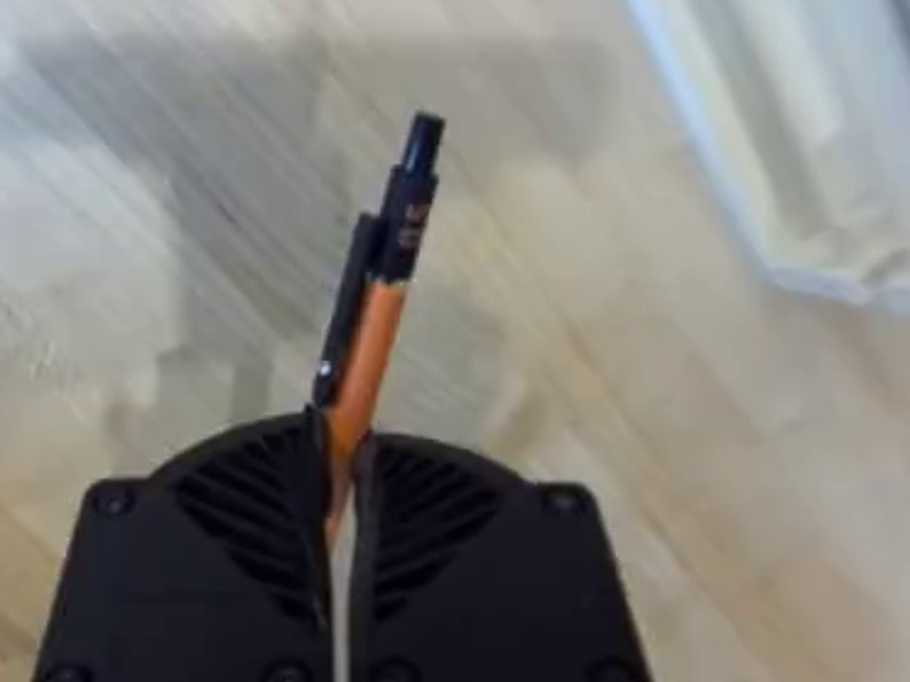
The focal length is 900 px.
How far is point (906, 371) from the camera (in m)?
0.305
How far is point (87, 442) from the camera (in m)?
0.253
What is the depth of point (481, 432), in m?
0.277
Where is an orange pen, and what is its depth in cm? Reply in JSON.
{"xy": [383, 253], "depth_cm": 18.6}
